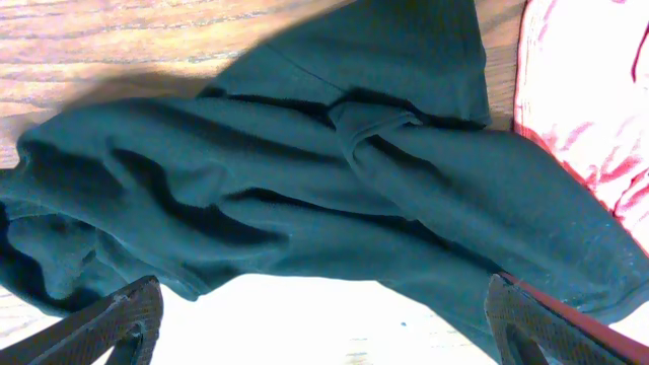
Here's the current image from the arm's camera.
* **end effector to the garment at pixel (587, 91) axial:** 20.2 cm
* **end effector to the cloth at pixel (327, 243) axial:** 16.0 cm
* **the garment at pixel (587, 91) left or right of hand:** Right
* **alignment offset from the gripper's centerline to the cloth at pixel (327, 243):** Right 0.4 cm / down 9.3 cm
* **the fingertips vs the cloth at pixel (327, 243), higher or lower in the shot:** Lower
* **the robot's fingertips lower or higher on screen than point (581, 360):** Higher
